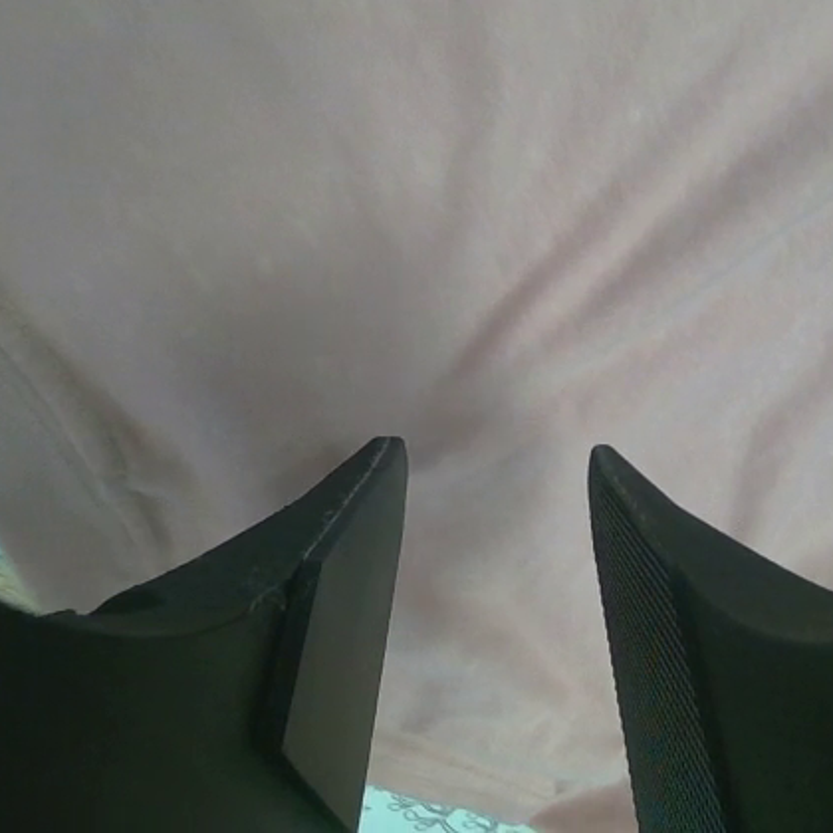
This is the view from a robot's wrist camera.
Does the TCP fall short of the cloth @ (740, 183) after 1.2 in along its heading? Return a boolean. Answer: true
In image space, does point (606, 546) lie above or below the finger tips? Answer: below
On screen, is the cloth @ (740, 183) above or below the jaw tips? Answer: above
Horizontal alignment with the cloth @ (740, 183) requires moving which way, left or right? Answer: right
